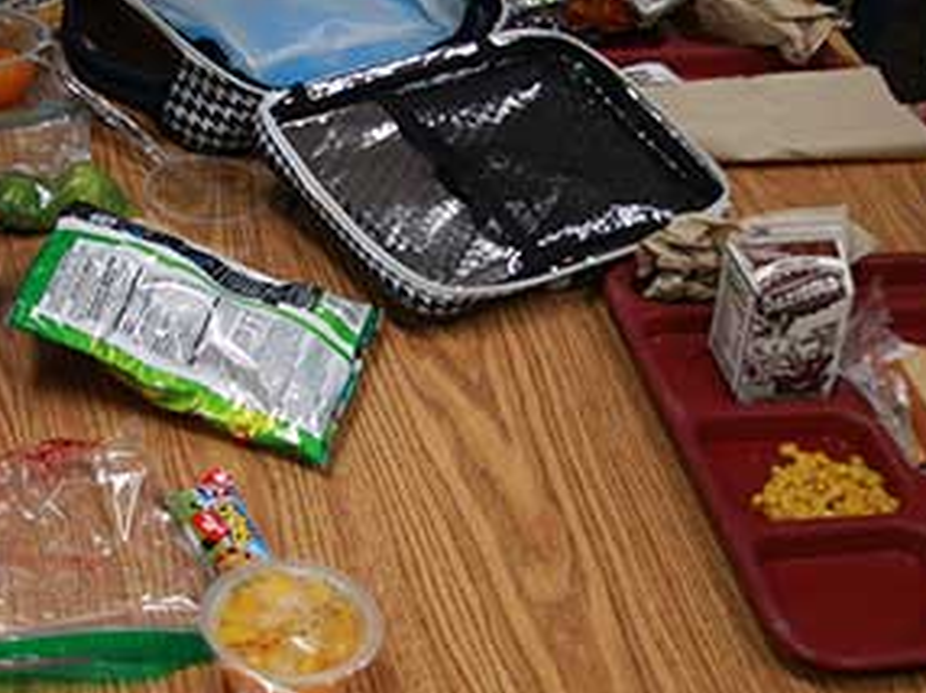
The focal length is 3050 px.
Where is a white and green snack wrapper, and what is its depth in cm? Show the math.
Pixel: (199, 331)
Opposite edges: (33, 260), (351, 393)
Size in the image = √((351 − 33)² + (393 − 260)²) = 345 px
True size ≈ 16.3 cm
Distance from the camera = focal length × true size / size in the image = 3050 × 16.3 / 345 = 144.1 cm
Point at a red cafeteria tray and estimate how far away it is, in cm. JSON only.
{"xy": [632, 46], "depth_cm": 173.5}
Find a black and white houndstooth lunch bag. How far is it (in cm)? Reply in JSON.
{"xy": [390, 124], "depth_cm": 159.2}
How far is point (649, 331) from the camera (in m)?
1.515
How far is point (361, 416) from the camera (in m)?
1.461
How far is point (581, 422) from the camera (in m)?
1.471
